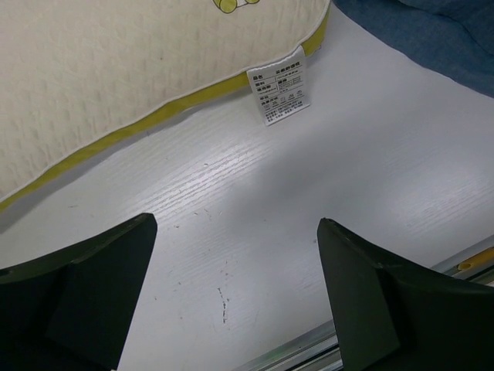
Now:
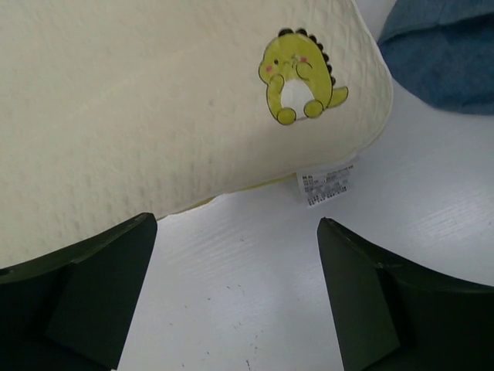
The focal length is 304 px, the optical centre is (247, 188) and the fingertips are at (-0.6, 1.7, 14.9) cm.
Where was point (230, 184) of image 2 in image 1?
[184, 85]
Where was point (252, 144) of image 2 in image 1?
[199, 36]
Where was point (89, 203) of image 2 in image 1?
[47, 109]
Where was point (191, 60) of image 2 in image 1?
out of view
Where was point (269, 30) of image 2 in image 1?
out of view
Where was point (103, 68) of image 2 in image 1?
out of view
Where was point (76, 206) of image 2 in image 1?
[33, 113]
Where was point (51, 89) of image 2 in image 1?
out of view
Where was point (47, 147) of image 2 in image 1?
[3, 55]
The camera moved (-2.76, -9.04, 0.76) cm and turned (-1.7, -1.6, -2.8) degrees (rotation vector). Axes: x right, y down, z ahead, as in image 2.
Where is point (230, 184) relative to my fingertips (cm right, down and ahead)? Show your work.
In image 1: (184, 85)
Lens distortion: small
Without the rotation = (184, 85) rotated by (1.7, 1.6, 2.8) degrees = (198, 73)
Parallax in y = 73 − 184 = -111 px
Pixels from centre = 73 − 188 = -115 px
Depth = (focal length × move down − pixels from centre × move ahead) ÷ parallax = (304 × (-9.04) − (-115) × 0.76) ÷ (-111) = (-2748.16 − (-87.4)) ÷ (-111) = -2660.76 ÷ (-111) = 24.0 cm
Right of the camera = (x − centre x) × depth ÷ focal length = (230 − 247) × 24.0 ÷ 304 = -1.3 cm
Down from the camera = (y − centre y) × depth ÷ focal length = (184 − 188) × 24.0 ÷ 304 = -0.3 cm
Offset = (right, down, depth) − fingertips = (-1.3, -0.3, 24.0) − (-0.6, 1.7, 14.9) = (-0.7, -2.0, 9.1) cm
If I closed now, would that point be between the fingertips? no
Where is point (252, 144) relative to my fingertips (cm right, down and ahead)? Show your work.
In image 1: (199, 36)
Lens distortion: small
Without the rotation = (199, 36) rotated by (1.7, 1.6, 2.8) degrees = (215, 23)
Parallax in y = 23 − 144 = -121 px
Pixels from centre = 23 − 188 = -165 px
Depth = (focal length × move down − pixels from centre × move ahead) ÷ parallax = (304 × (-9.04) − (-165) × 0.76) ÷ (-121) = (-2748.16 − (-125.4)) ÷ (-121) = -2622.76 ÷ (-121) = 21.7 cm
Right of the camera = (x − centre x) × depth ÷ focal length = (252 − 247) × 21.7 ÷ 304 = 0.4 cm
Down from the camera = (y − centre y) × depth ÷ focal length = (144 − 188) × 21.7 ÷ 304 = -3.1 cm
Offset = (right, down, depth) − fingertips = (0.4, -3.1, 21.7) − (-0.6, 1.7, 14.9) = (1.0, -4.8, 6.8) cm
If I closed now, would that point be between the fingertips? no
